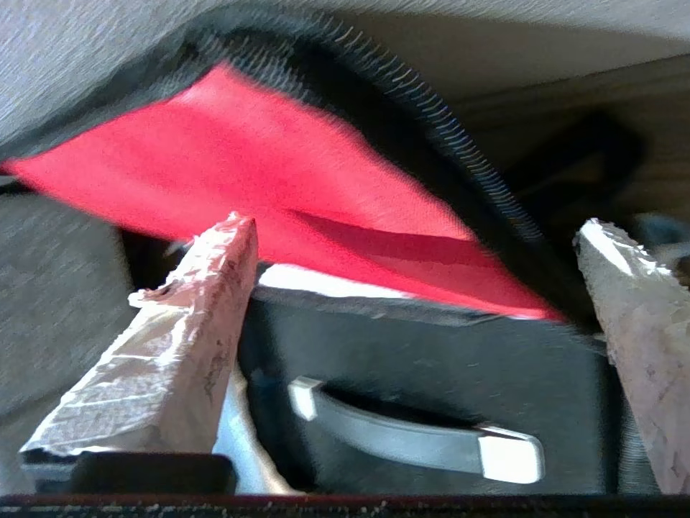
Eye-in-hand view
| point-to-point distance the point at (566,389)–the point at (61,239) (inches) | 24.8 |
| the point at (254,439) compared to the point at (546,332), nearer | point at (546,332) |
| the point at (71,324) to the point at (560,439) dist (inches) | 24.4 |
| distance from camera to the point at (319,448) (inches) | 14.8 |
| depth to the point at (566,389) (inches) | 8.4 |
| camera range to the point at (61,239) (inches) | 24.6 |
